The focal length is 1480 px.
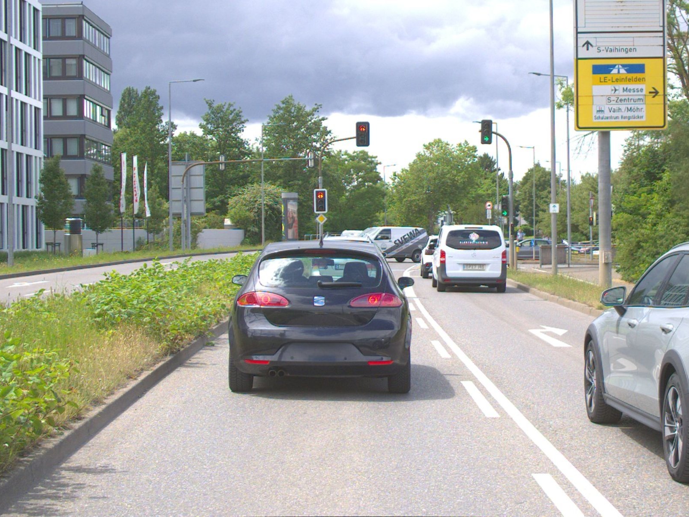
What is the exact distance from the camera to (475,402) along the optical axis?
44.5 ft

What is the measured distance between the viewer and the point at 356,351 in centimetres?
1304

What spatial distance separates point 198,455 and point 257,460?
0.44 m

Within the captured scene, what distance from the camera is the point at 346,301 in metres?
13.1

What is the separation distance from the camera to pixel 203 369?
1638cm

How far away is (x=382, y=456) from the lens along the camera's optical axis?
1027cm

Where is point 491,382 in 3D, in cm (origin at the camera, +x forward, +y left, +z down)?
(1526, -152, 128)

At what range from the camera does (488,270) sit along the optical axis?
39433 mm

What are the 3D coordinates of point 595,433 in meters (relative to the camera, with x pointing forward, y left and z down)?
(11.39, -1.94, 1.34)

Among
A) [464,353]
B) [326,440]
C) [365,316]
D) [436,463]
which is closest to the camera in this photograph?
[436,463]

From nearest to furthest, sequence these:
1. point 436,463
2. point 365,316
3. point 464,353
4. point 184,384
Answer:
point 436,463 < point 365,316 < point 184,384 < point 464,353

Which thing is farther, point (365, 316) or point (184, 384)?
point (184, 384)

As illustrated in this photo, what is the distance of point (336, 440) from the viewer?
10959mm

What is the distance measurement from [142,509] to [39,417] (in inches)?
49.2

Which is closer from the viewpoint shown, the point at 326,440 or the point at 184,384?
the point at 326,440

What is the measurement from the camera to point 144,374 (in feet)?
45.8

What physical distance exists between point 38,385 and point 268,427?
8.99 ft

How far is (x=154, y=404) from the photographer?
1300 centimetres

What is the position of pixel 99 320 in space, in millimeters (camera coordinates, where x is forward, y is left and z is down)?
(15763, 2616, 657)

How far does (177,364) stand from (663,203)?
42.4 metres

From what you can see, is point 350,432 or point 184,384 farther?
point 184,384

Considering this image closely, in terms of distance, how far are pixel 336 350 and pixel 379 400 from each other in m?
0.81

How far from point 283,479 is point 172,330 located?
777 cm
